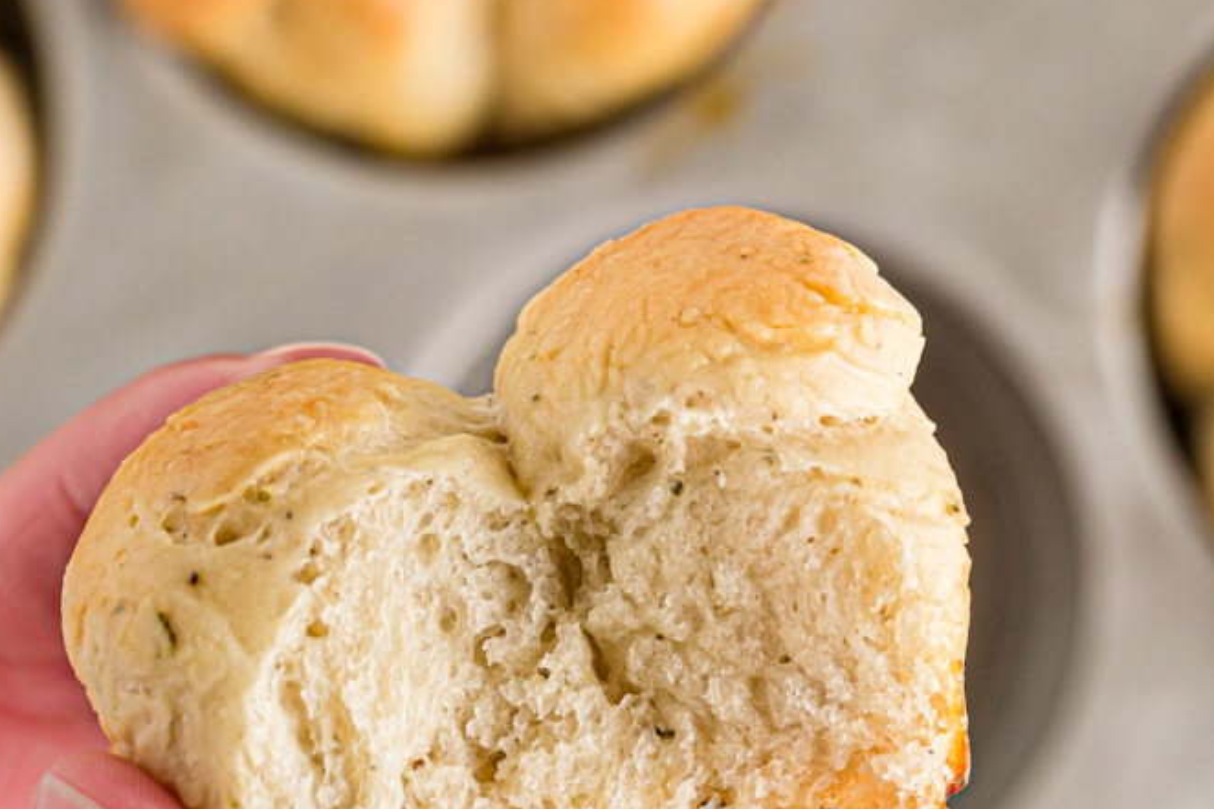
**Please report the distance between the lens and the torn bread located at 540,611.
Options: 4.5 inches | 8.6 inches**
8.6 inches

